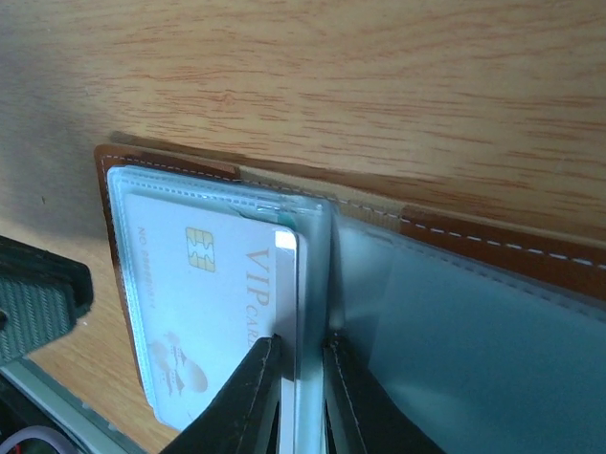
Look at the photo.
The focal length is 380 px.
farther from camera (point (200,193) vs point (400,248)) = point (200,193)
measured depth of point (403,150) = 2.8 inches
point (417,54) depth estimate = 2.6 inches
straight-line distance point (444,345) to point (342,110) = 2.1 inches
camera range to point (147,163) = 4.4 inches
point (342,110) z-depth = 3.0 inches
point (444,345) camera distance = 3.0 inches
